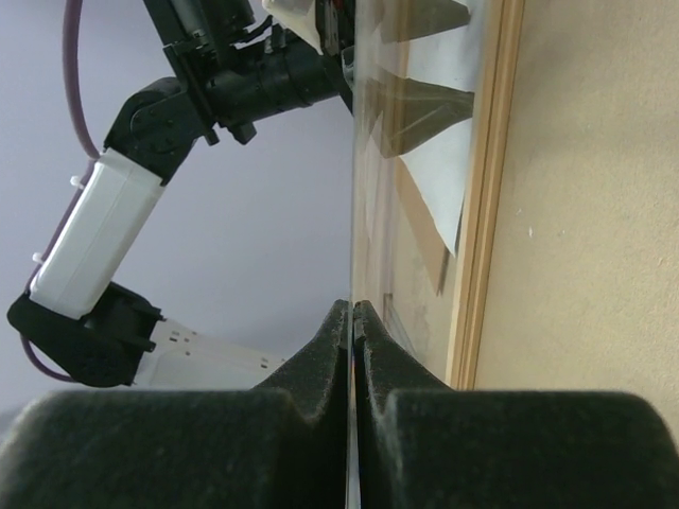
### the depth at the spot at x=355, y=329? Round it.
11 centimetres.

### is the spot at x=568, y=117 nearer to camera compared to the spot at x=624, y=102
No.

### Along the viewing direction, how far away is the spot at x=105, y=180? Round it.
39 centimetres.

